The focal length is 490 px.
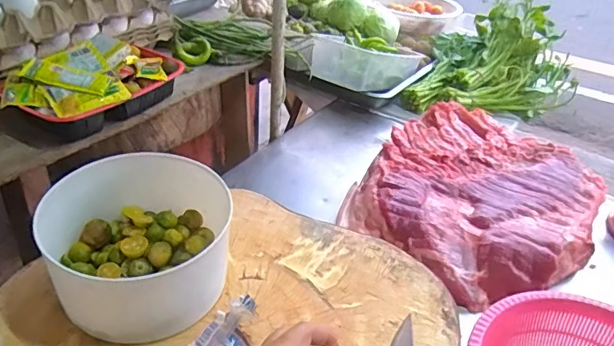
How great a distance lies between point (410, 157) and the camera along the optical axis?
78.5cm

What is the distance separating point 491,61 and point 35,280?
3.125 feet

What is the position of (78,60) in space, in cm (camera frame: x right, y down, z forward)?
(-28.9, -14.2, 61.9)

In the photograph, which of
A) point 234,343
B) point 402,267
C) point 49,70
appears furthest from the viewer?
point 49,70

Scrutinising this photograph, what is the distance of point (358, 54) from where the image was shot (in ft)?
3.091

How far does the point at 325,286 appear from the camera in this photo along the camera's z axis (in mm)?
511

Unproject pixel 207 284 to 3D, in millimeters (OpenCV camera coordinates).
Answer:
(-90, 101, 442)

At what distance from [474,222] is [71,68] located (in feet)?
1.866

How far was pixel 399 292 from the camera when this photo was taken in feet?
1.688

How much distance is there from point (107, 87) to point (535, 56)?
871 millimetres

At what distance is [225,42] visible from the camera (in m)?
0.833

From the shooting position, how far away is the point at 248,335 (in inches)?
18.02

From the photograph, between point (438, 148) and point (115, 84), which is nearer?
point (115, 84)

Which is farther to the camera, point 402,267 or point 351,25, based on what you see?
point 351,25

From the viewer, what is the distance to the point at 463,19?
138.3 centimetres

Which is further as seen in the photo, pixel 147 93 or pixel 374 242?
pixel 147 93

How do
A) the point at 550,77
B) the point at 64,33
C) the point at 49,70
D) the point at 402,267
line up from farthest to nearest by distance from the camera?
the point at 550,77 > the point at 64,33 > the point at 49,70 > the point at 402,267

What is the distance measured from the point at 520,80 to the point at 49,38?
870 mm

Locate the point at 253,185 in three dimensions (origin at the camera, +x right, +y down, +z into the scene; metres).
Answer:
(-0.084, 0.020, 0.765)

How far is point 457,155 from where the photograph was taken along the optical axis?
0.789 m

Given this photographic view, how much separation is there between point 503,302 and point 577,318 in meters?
0.106

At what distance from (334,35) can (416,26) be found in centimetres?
32.8

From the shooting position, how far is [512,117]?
103.0cm
